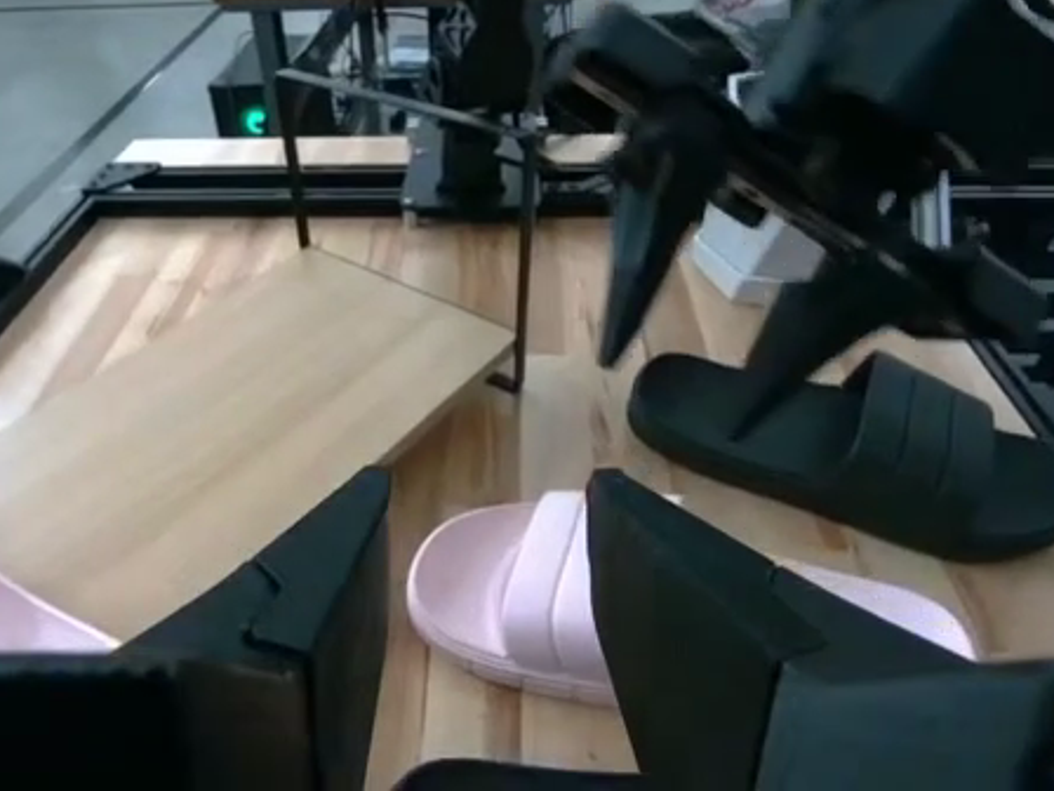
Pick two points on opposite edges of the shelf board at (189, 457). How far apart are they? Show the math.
Real span ≈ 31.3 cm
Edges: (1, 569), (448, 303)
Span in the image = √((448 - 1)² + (569 - 303)²) = 520 px
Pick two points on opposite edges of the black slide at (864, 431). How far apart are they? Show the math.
Real span ≈ 10.0 cm
Edges: (833, 519), (892, 355)
Span in the image = √((892 - 833)² + (519 - 355)²) = 174 px
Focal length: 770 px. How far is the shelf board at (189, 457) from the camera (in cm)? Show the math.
Distance = focal length × real span / span in the image = 770 × 31.3 / 520 = 46.3 cm
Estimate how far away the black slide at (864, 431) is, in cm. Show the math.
Distance = focal length × real span / span in the image = 770 × 10.0 / 174 = 44.3 cm
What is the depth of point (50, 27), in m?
4.60
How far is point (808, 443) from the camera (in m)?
0.44
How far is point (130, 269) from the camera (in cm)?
68.4
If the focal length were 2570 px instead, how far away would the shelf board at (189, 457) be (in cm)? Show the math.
Distance = focal length × real span / span in the image = 2570 × 31.3 / 520 = 154.7 cm
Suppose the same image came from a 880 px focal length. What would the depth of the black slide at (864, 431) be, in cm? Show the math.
Distance = focal length × real span / span in the image = 880 × 10.0 / 174 = 50.6 cm
